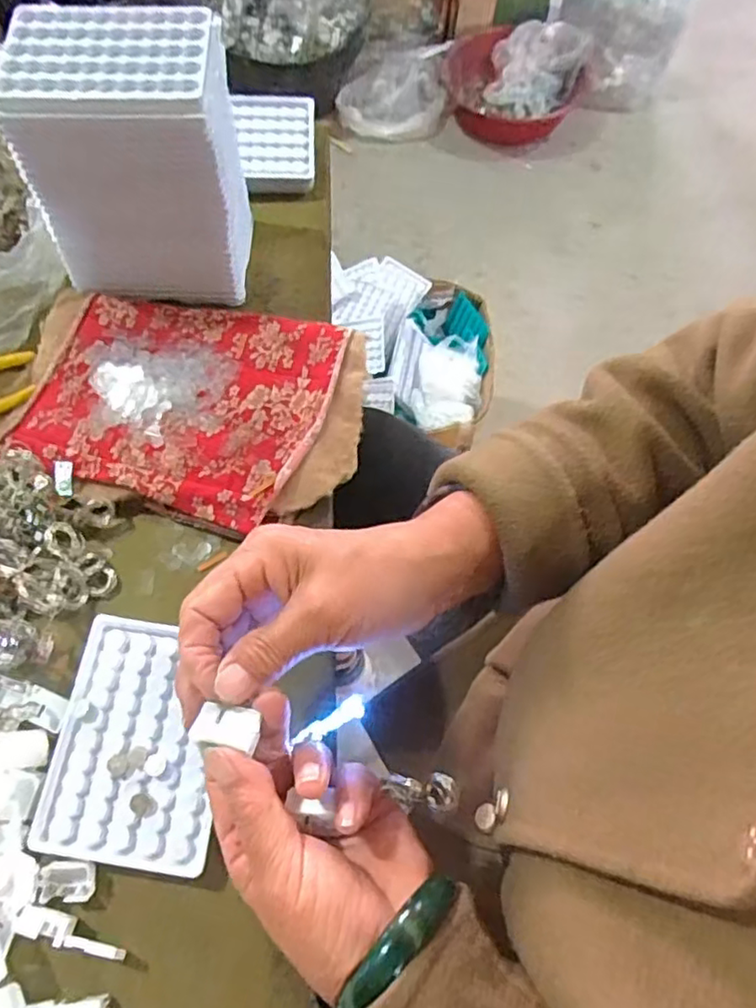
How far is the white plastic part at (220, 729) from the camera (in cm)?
26.2
